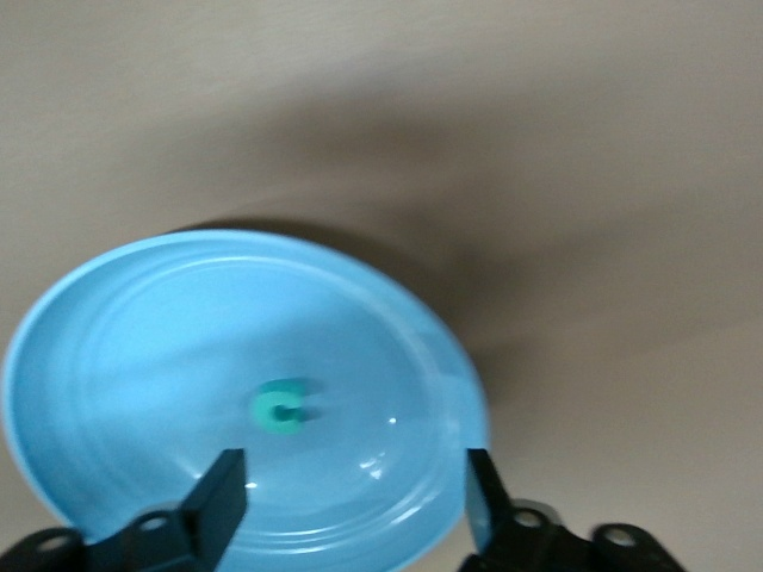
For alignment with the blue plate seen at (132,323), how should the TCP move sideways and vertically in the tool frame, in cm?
left by 9.1 cm, up by 4.7 cm
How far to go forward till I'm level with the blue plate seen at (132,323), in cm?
2.5 cm
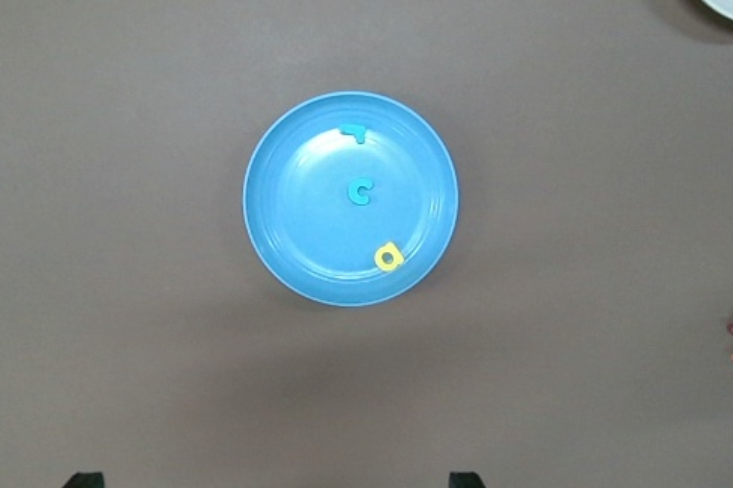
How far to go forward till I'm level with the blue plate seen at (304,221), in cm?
39.9 cm
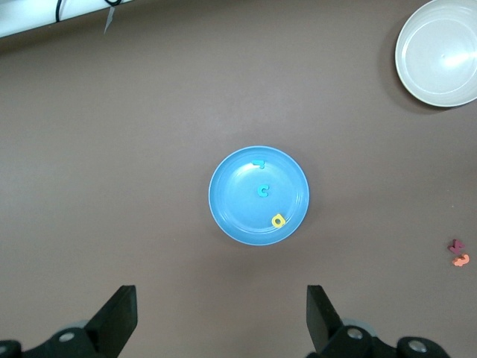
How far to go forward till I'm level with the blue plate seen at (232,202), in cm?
42.4 cm
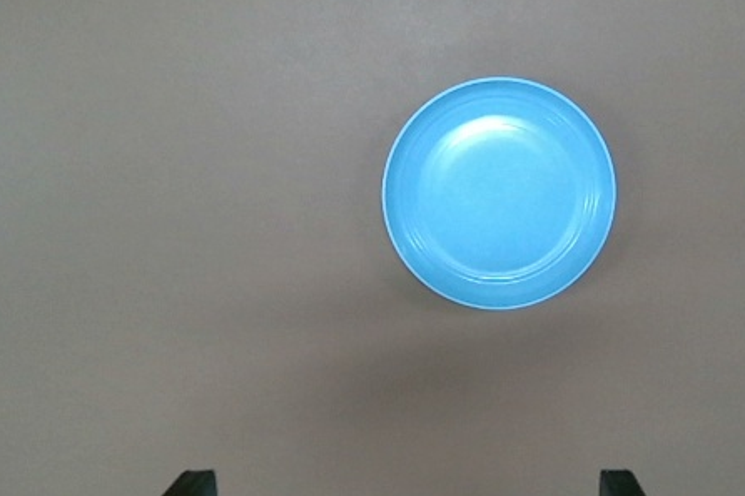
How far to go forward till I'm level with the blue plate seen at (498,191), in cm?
40.9 cm
